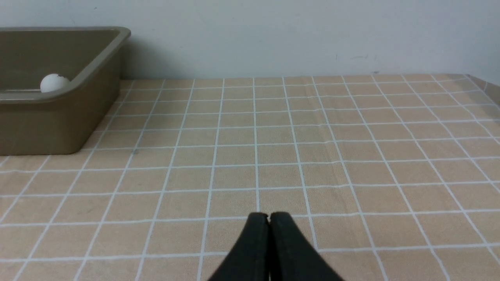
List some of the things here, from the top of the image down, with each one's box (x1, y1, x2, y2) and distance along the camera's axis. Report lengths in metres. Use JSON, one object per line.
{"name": "brown bin", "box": [0, 27, 130, 155], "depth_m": 0.372}
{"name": "white round object", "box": [40, 74, 70, 93], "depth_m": 0.494}

